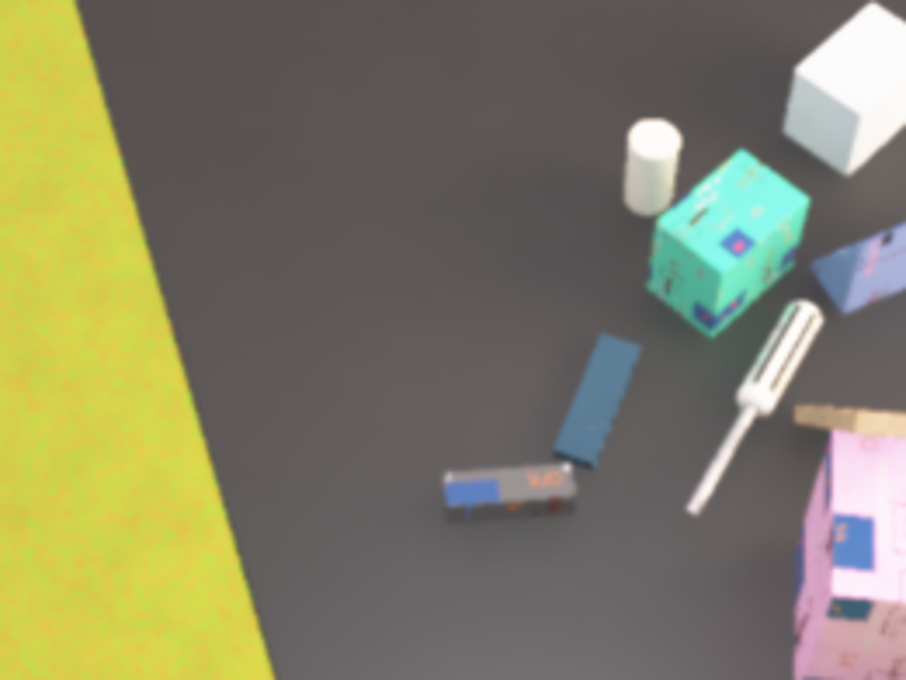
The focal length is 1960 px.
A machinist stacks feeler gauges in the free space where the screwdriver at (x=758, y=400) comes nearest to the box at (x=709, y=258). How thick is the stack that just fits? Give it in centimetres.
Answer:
2
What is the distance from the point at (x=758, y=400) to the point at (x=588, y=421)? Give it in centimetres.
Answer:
10
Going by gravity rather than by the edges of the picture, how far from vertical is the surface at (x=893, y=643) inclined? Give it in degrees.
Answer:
0
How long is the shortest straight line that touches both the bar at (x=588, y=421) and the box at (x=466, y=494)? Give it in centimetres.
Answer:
1
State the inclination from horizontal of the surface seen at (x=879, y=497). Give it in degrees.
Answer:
0
